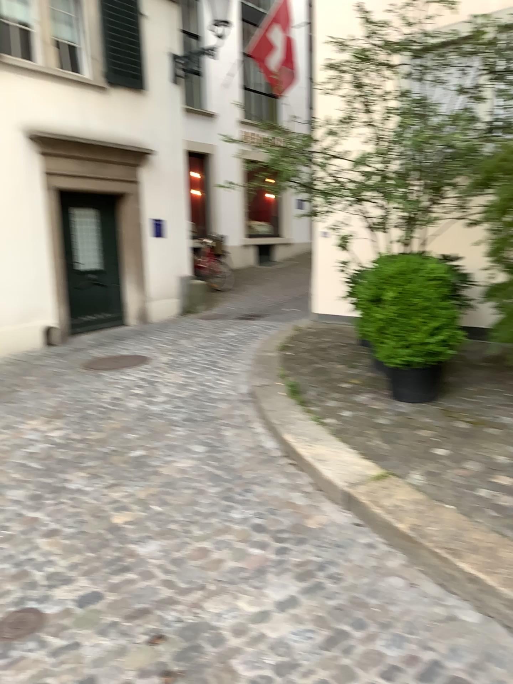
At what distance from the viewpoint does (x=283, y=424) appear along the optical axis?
13.2ft

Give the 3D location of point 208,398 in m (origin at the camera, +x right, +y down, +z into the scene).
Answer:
(-0.42, 0.50, 4.88)

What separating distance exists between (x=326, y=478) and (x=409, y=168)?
2.02 meters

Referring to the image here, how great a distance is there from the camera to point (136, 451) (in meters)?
3.76

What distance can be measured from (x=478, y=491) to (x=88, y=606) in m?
1.88

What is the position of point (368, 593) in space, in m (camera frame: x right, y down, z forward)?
(0.45, 1.03, 2.32)

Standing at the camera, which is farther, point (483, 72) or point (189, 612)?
point (483, 72)

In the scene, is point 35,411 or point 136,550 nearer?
point 136,550

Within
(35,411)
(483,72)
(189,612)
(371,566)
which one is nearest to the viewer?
(189,612)

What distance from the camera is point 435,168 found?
146 inches

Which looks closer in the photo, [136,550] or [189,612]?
[189,612]

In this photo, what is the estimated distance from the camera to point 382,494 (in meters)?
2.90

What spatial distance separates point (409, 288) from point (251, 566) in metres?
2.26

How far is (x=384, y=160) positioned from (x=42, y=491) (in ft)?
9.50

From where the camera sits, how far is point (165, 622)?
2.15 m

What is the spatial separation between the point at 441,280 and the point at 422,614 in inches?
97.9

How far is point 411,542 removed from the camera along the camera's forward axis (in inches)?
101

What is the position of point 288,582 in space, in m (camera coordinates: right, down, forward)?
(0.13, 1.01, 2.38)

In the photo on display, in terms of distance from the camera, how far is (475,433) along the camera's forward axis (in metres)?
3.58

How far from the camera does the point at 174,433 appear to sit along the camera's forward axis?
4094 millimetres

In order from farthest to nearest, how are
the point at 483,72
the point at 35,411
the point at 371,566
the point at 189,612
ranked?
the point at 35,411, the point at 483,72, the point at 371,566, the point at 189,612

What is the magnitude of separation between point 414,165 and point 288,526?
92.6 inches

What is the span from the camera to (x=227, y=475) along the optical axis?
340cm
